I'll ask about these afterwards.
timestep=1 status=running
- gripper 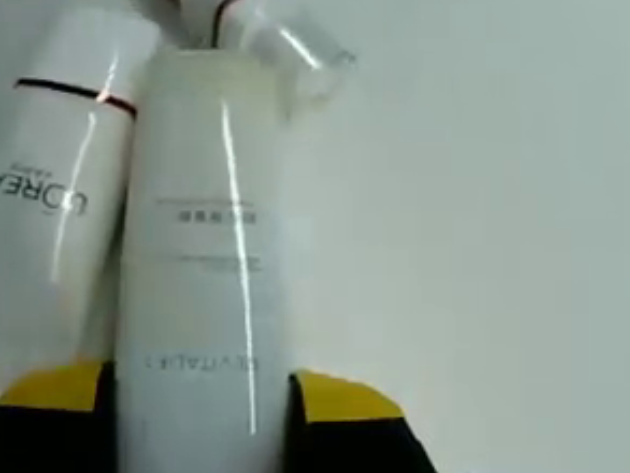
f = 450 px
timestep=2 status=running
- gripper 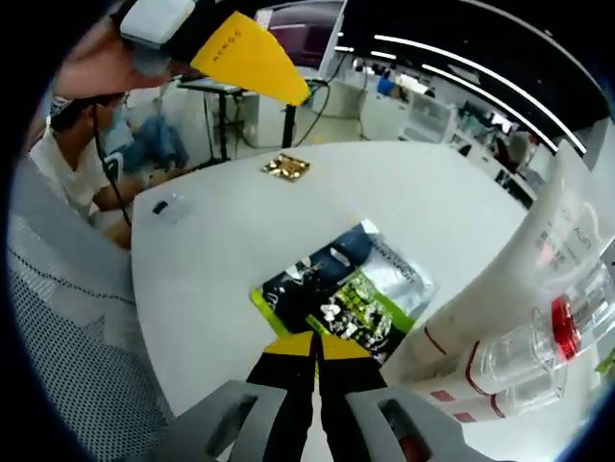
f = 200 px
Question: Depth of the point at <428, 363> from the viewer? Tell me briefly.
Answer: Around 13.5 cm.

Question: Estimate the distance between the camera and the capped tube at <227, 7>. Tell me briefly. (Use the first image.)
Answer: 13.5 cm, roughly.

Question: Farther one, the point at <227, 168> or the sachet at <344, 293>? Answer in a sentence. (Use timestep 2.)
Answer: The point at <227, 168> is the more distant one.

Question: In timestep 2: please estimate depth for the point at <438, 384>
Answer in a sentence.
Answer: It's roughly 8.2 cm from the lens.

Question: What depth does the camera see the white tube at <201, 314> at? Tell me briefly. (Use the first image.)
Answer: About 9.2 cm.

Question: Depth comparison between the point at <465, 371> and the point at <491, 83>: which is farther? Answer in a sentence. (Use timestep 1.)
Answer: The point at <491, 83> is more distant.

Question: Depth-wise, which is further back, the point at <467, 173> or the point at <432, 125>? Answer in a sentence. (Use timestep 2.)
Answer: The point at <432, 125> is more distant.

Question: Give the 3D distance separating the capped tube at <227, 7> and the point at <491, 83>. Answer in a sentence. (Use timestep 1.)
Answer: My estimate is 12.6 cm.

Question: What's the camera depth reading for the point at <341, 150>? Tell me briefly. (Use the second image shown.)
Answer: 39.1 cm from the camera.

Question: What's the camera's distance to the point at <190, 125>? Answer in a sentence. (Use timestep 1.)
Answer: I'd say 10.6 cm.

